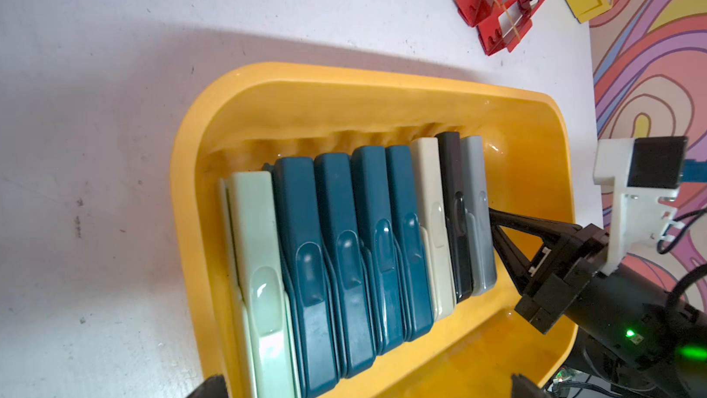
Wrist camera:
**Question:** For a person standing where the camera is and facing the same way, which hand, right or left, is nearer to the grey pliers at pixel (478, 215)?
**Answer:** right

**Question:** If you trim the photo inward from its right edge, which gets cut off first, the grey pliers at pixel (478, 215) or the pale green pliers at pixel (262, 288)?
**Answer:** the grey pliers

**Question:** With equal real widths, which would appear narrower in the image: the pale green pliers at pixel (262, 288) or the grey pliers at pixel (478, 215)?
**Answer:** the grey pliers

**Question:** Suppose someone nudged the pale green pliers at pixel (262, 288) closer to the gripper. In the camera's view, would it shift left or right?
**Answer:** right

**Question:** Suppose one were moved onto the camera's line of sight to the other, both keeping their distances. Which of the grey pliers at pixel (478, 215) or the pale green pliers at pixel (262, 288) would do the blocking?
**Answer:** the pale green pliers

